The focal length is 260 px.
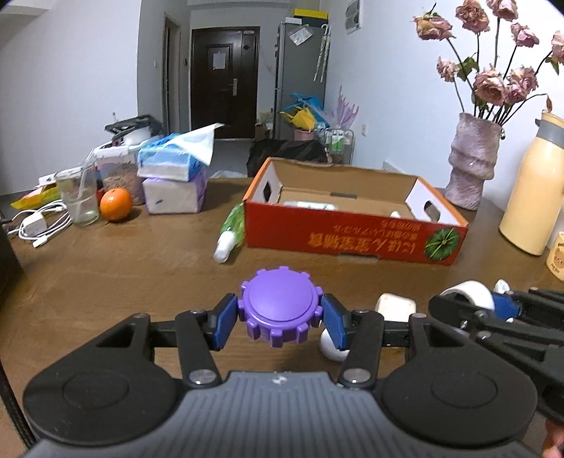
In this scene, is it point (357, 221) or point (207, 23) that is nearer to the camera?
point (357, 221)

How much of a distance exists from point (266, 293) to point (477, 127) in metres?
0.629

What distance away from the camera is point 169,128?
3.395 metres

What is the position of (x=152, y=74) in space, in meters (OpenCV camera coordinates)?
(-1.466, -1.838, 2.336)

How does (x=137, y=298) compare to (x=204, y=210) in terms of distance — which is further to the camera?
(x=204, y=210)

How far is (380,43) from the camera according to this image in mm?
1332

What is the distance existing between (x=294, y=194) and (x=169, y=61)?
386.8 cm

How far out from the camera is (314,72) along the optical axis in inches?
100.98

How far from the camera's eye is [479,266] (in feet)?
1.152

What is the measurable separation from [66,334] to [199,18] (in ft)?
16.298

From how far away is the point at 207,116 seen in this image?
4.194 m

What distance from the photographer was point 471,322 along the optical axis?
0.399 ft

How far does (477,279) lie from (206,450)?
430mm

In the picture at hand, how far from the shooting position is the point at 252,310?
0.143 meters

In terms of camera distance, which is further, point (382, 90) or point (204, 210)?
point (382, 90)

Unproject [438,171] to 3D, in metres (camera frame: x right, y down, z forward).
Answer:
(0.715, -0.291, 1.019)

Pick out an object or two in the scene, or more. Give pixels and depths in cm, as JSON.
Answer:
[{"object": "wooden table", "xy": [123, 264], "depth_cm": 31.7}, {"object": "purple ridged cap", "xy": [280, 307], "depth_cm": 14.3}, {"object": "white block", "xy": [395, 307], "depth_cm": 23.7}, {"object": "green spray bottle", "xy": [231, 233], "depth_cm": 35.2}, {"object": "open red cardboard box", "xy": [353, 226], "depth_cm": 33.3}, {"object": "vase", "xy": [472, 166], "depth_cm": 49.7}]

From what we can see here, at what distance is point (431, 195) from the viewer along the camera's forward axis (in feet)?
1.440
